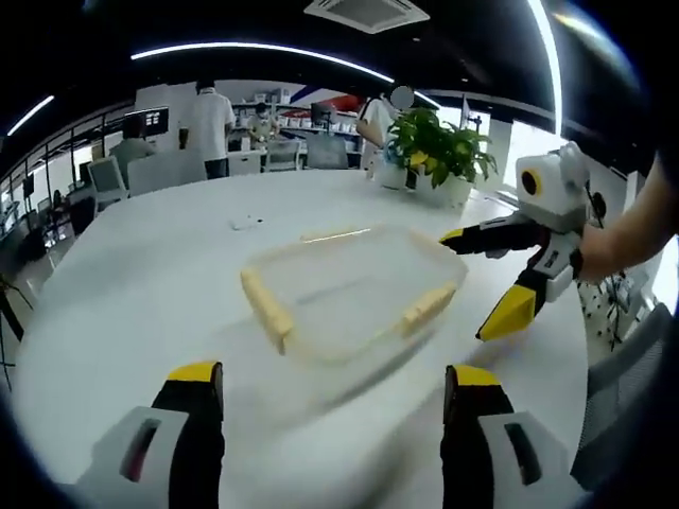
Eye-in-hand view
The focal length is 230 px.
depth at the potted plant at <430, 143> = 57.5 centimetres
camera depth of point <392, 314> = 22.4 centimetres
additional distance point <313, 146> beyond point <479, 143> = 164.2 centimetres
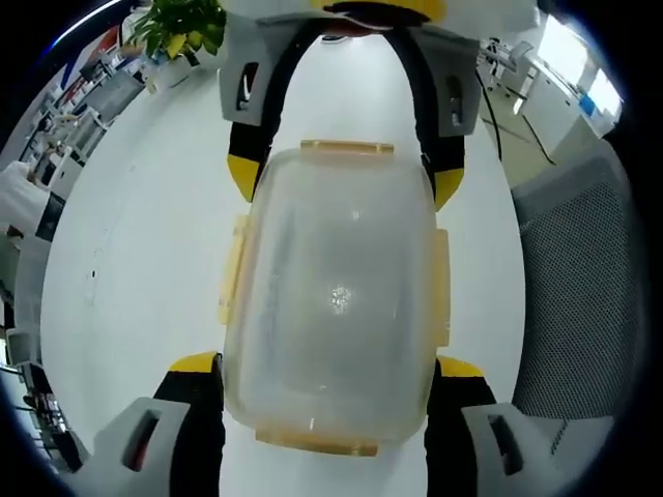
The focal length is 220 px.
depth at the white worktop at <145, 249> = 20.2 centimetres
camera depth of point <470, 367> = 7.8 centimetres
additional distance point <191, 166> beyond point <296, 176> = 10.4 centimetres
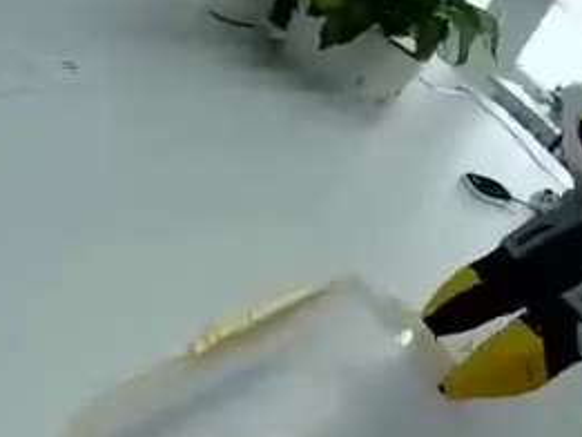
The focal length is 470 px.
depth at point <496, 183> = 73.0 centimetres
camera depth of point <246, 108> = 49.6 centimetres
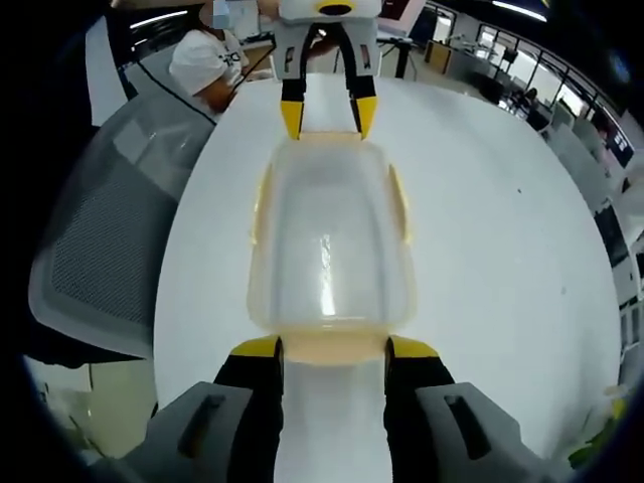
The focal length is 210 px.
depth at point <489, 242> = 23.0 centimetres
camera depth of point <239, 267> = 21.0 centimetres
